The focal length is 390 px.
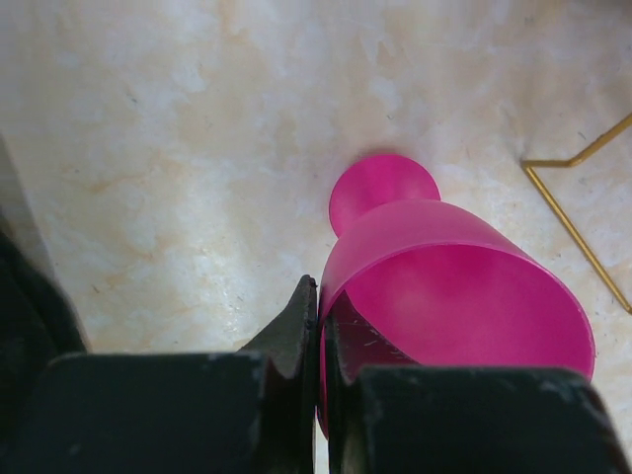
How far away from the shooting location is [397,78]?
0.247 meters

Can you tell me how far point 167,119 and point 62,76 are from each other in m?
0.073

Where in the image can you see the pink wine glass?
(454, 296)

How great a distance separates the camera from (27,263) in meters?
0.286

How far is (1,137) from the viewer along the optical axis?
26.7 cm

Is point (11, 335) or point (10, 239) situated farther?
point (10, 239)

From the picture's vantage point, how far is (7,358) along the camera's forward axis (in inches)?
9.87

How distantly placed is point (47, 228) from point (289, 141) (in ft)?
0.638

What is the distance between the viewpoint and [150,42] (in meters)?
0.246

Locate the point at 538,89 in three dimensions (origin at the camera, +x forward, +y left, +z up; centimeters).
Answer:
(24.6, -14.0, 9.5)

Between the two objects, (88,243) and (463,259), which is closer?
(463,259)

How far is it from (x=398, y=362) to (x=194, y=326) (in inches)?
10.39

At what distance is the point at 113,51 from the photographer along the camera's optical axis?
248 millimetres

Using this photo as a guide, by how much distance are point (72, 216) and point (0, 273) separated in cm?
5.7

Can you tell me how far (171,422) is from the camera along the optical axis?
3.1 cm

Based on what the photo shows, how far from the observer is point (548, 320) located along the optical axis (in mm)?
128

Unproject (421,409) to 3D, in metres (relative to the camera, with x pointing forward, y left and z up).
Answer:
(0.031, -0.008, -0.014)

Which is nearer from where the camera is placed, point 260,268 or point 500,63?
point 500,63
